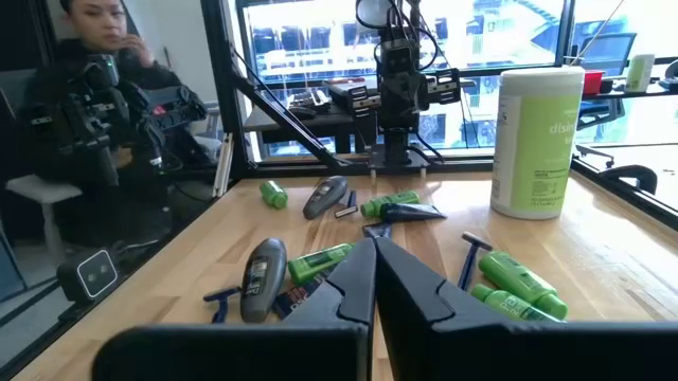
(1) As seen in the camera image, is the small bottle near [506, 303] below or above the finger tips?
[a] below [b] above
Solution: [a]
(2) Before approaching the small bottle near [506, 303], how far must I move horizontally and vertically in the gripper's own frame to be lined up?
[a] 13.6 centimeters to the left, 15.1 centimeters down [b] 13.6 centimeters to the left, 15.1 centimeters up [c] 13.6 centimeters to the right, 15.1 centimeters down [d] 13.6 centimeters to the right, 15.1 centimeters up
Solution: [c]
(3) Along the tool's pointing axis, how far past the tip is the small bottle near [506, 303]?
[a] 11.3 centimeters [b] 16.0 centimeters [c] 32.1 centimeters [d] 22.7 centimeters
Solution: [b]
